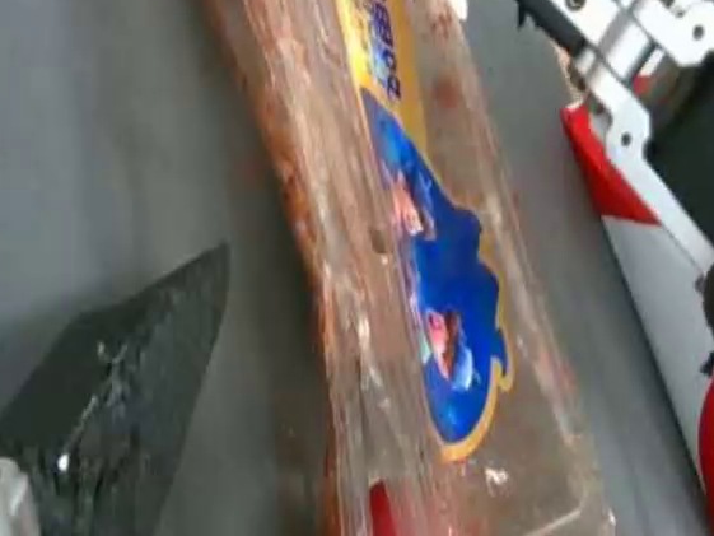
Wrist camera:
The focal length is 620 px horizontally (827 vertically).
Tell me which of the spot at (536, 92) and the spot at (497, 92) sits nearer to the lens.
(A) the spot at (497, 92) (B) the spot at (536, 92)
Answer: A
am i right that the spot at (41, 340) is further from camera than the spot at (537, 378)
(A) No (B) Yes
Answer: A
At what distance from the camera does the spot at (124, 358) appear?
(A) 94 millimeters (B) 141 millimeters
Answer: A
